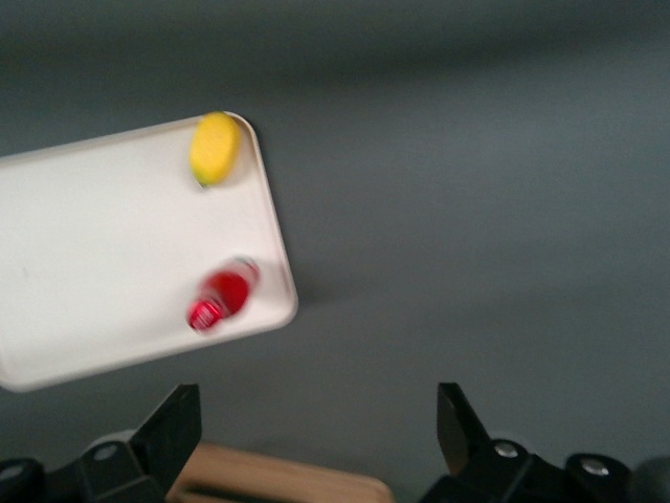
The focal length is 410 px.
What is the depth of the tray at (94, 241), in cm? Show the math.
True size ≈ 27.5 cm
Opposite edges: (98, 139), (153, 358)
Size in pixels = sqrt((153 - 98)^2 + (358 - 139)^2) = 226 px
Depth = focal length * true size / size in pixels = 410 * 27.5 / 226 = 49.9 cm
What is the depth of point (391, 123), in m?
0.497
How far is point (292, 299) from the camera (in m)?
0.513
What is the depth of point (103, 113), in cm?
46.5
